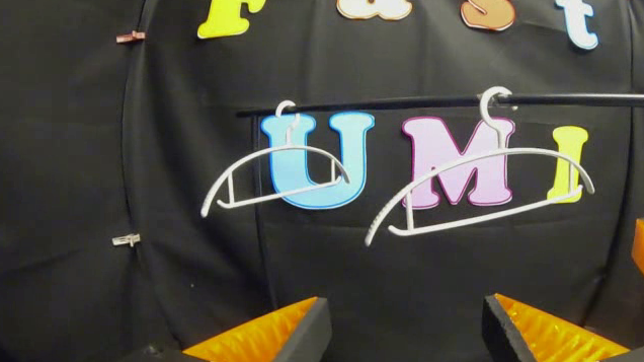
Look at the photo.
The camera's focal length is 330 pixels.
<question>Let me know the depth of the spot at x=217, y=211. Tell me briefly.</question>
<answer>Approximately 1.026 meters.</answer>
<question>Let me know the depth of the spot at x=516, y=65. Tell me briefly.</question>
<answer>Approximately 0.838 meters.</answer>
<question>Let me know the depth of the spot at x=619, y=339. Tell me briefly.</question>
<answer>Approximately 0.730 meters.</answer>
